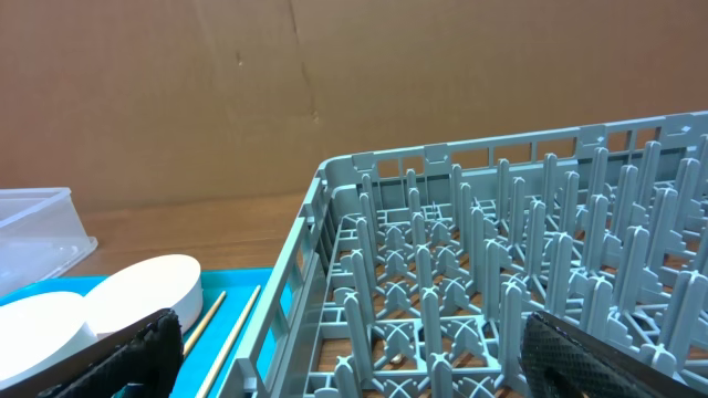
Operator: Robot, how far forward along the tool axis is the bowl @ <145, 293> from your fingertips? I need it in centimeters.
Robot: 22.0 cm
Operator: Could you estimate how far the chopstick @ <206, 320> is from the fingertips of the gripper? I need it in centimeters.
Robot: 33.1 cm
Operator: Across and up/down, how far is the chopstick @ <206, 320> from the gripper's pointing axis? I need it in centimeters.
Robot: 15.3 cm left / 20.1 cm down
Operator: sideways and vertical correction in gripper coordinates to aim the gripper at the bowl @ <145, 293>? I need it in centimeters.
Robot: 21.3 cm left / 17.2 cm down
